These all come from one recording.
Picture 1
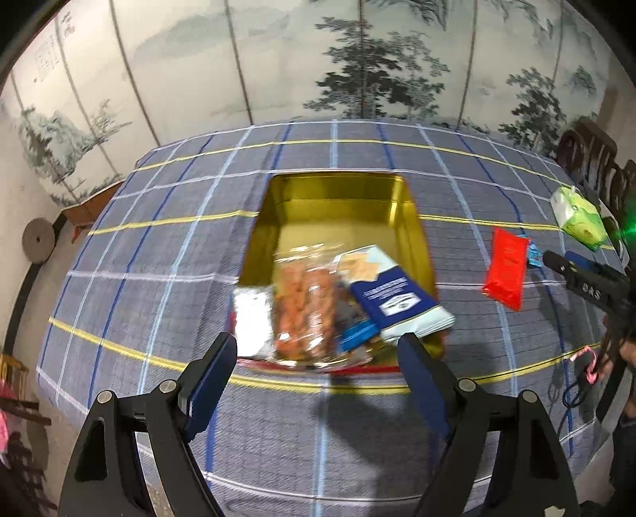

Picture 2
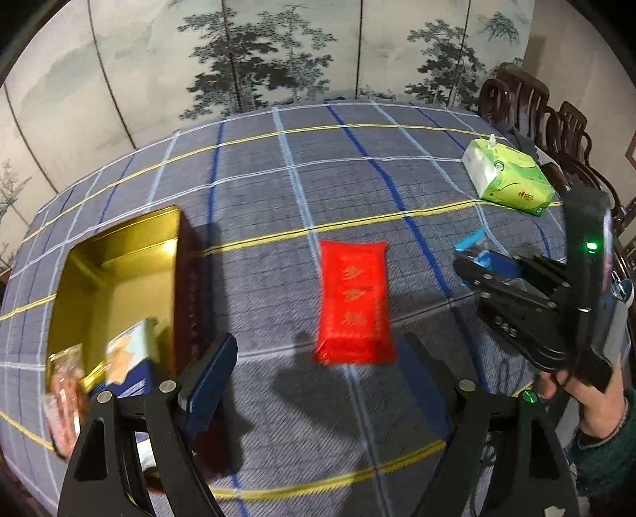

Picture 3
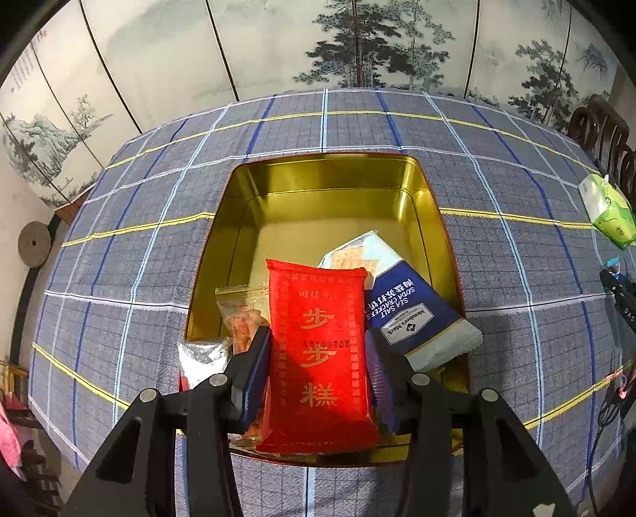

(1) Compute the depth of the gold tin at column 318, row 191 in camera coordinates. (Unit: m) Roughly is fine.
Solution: 0.25
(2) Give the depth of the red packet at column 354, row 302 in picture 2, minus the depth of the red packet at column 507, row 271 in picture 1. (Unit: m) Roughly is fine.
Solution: -0.05
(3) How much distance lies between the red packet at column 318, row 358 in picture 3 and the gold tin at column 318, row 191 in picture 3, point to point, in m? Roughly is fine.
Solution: 0.19
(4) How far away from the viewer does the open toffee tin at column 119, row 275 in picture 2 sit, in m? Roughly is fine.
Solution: 0.21
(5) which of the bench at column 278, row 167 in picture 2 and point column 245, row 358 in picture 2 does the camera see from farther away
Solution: bench at column 278, row 167 in picture 2
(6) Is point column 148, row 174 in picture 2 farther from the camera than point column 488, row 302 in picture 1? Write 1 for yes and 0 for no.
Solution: 1
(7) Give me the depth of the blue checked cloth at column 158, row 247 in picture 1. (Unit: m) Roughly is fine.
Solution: 0.32
